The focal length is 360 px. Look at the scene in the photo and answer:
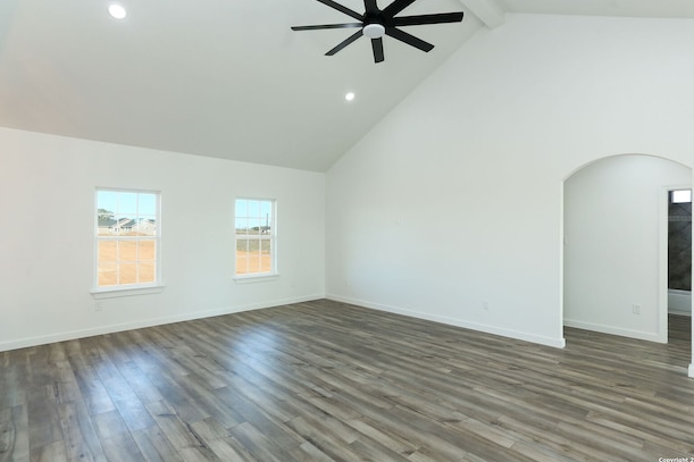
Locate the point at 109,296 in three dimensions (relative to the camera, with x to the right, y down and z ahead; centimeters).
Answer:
(-333, 92, 507)

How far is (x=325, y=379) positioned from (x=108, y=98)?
418 centimetres

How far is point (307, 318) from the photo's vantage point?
5.99 m

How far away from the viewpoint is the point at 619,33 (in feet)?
13.4

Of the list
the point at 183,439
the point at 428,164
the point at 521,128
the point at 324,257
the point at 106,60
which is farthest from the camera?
the point at 324,257

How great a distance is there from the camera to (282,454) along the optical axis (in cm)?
232

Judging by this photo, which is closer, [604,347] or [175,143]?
[604,347]

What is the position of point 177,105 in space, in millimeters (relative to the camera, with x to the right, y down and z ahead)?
(-2272, -1692, 4843)

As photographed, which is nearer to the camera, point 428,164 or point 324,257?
point 428,164

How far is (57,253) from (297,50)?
4.06 m

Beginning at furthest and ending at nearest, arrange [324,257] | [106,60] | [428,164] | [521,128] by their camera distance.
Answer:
[324,257] → [428,164] → [521,128] → [106,60]

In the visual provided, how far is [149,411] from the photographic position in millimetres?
2861

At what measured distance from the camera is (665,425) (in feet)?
8.86

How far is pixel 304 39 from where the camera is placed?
4.53m

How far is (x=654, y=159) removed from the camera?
477 centimetres

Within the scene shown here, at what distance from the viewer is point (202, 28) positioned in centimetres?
395

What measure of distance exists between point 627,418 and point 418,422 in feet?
5.25

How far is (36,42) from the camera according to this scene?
3.54 meters

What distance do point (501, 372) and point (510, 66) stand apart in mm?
3964

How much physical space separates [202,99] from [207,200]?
1781 millimetres

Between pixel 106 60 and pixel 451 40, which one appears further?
pixel 451 40

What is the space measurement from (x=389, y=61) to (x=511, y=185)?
2.51 meters

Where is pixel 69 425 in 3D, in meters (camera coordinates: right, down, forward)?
(-2.03, 1.42, 2.65)
